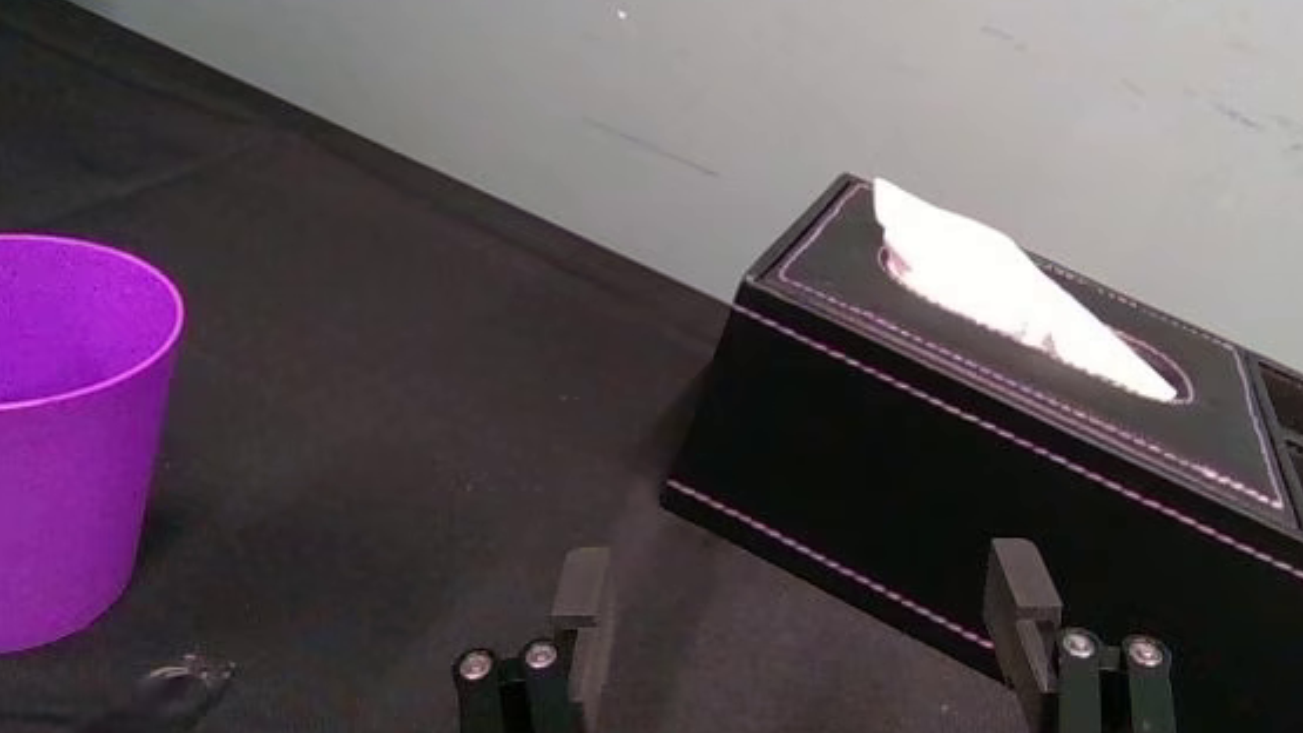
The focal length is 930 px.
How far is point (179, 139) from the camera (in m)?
0.424
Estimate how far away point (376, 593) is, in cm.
25.6
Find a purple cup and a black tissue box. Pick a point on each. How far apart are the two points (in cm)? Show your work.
Purple cup: at (64, 428), depth ≈ 17.8 cm
Black tissue box: at (1038, 454), depth ≈ 26.4 cm
Gap across the image ≈ 21.8 cm
Depth gap = 26.4 - 17.8 = 8.6 cm
Total distance = sqrt(gap across the image^2 + depth gap^2) = sqrt(21.8^2 + 8.6^2) = 23.4 cm
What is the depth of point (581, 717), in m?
0.145
